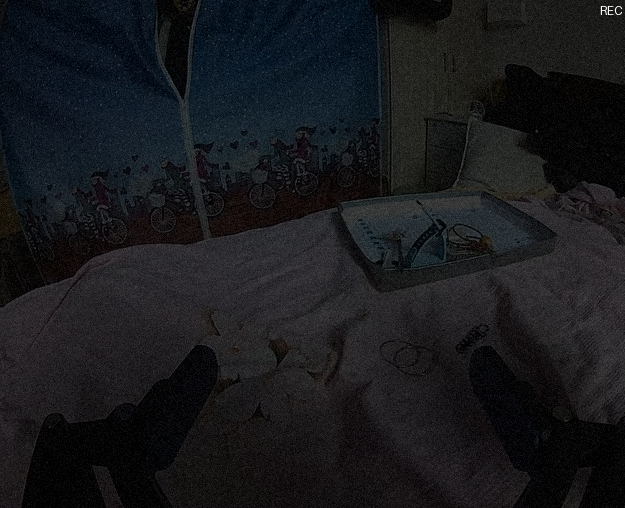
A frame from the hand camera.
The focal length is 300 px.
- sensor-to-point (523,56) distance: 39.6 inches
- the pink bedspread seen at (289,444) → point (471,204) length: 24.1 inches
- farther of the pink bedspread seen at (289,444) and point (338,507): the pink bedspread seen at (289,444)
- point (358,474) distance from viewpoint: 6.8 inches
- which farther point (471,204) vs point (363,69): point (363,69)
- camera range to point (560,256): 15.4 inches
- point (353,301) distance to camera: 14.0 inches
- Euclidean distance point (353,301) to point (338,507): 9.4 inches
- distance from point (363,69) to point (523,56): 36.9 inches
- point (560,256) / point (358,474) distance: 19.1 inches
